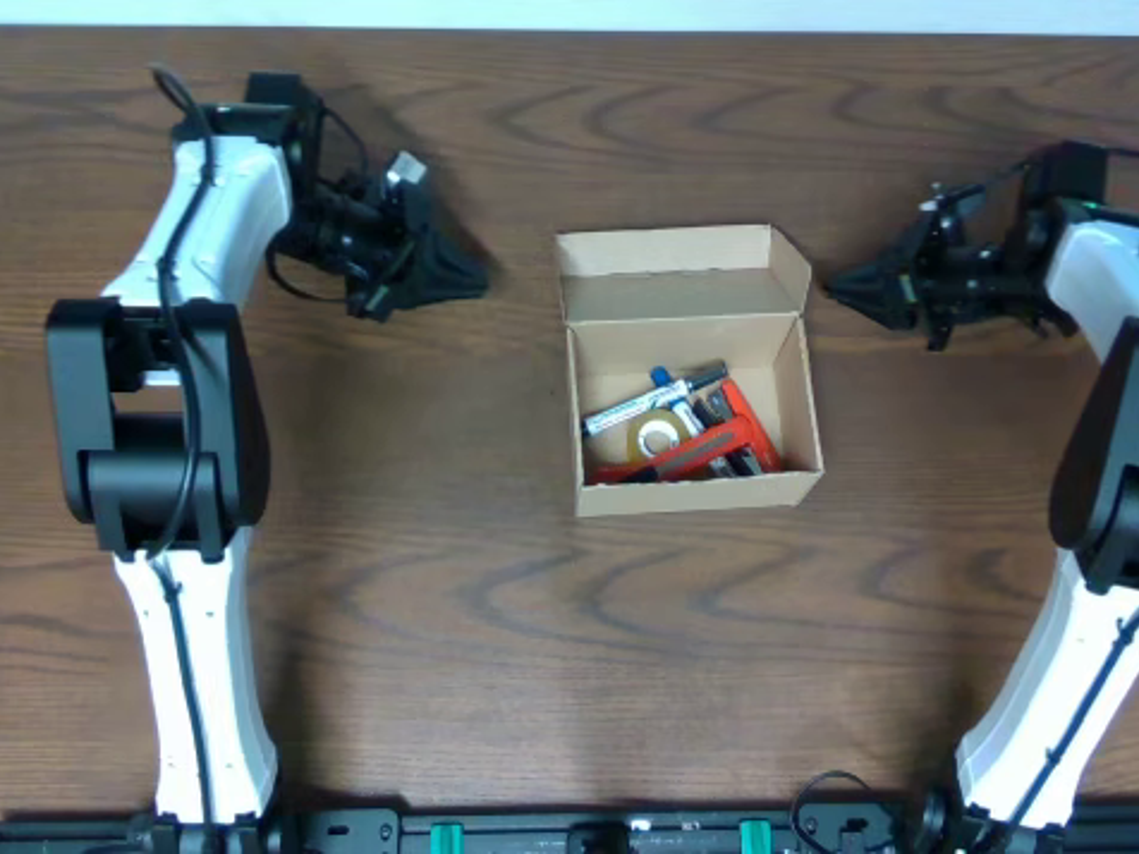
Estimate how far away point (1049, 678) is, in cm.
62.4
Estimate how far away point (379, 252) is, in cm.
82.4
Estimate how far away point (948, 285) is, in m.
0.85
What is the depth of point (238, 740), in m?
0.66
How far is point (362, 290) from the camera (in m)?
0.85
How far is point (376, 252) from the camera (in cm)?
82.3
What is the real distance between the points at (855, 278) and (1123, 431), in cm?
41.2
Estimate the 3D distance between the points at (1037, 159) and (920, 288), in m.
0.13
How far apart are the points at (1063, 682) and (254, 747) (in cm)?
48.7
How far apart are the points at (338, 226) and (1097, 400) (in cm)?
52.1
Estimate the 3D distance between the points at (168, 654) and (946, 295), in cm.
62.0
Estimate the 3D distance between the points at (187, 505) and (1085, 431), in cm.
47.9
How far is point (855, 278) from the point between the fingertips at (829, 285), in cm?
2.3
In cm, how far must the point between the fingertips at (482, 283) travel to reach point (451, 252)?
3.8
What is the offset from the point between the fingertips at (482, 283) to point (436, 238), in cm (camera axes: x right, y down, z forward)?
-3.4, -3.3, -2.8
